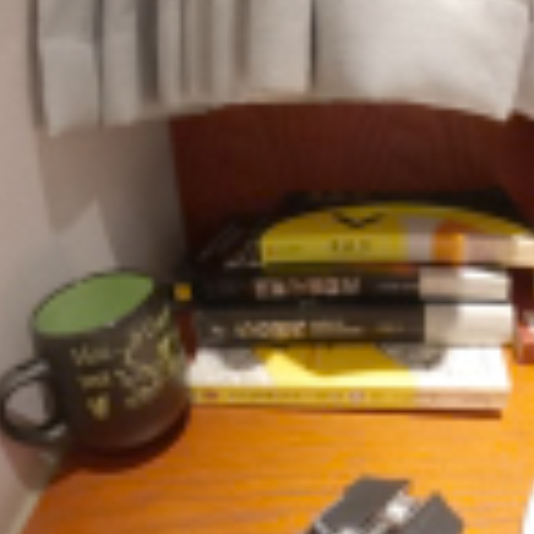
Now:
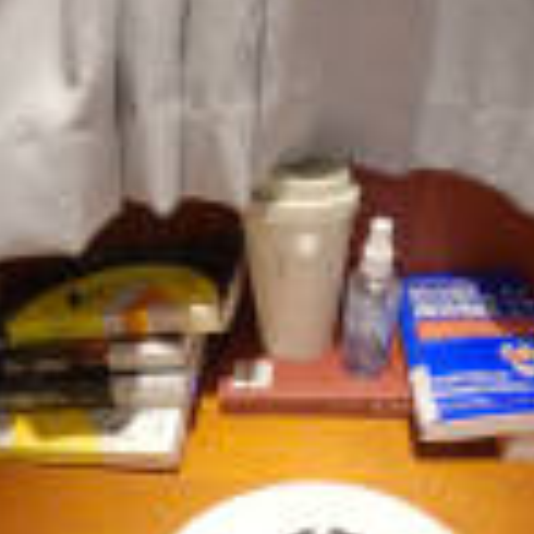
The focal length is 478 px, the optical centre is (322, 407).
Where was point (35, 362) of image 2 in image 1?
[309, 282]
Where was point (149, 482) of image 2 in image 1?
[470, 427]
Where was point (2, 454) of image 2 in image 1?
[247, 397]
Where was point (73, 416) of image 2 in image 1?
[359, 352]
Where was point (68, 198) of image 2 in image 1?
[507, 60]
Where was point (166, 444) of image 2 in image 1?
[502, 381]
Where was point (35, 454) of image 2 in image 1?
[307, 395]
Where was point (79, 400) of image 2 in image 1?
[374, 330]
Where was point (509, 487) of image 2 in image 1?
out of view
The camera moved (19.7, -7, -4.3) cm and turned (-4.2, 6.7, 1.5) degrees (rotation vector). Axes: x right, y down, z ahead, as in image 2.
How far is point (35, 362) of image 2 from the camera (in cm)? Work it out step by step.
Match in image 1: (309, 282)
Lens distortion: too large to triangulate
Depth by eye ≈ 35.3 cm
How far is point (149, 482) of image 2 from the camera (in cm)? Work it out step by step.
Match in image 1: (470, 427)
Lens distortion: too large to triangulate
Depth by eye ≈ 35.4 cm
